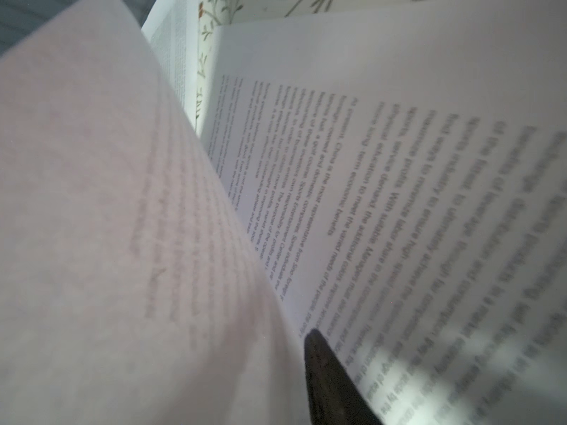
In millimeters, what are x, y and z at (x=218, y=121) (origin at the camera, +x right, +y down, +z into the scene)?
(-54, -69, 190)

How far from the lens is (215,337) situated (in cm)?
7.8

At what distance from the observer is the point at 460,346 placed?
0.084 meters

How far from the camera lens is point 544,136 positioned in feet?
0.231

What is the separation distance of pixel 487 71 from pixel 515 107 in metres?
0.013

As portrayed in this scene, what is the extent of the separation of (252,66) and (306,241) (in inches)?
4.57

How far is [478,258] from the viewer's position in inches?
3.17

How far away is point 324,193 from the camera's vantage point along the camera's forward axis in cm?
12.0

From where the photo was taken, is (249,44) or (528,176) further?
(249,44)

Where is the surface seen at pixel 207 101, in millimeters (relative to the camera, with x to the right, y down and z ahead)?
(-68, -91, 202)

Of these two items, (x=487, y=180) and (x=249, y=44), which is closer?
(x=487, y=180)

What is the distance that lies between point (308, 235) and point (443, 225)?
5.9cm

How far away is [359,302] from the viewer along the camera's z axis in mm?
108

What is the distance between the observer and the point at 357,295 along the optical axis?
4.28 inches

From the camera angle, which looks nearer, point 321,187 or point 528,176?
point 528,176

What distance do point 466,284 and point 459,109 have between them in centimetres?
5.3

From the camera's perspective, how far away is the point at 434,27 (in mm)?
87
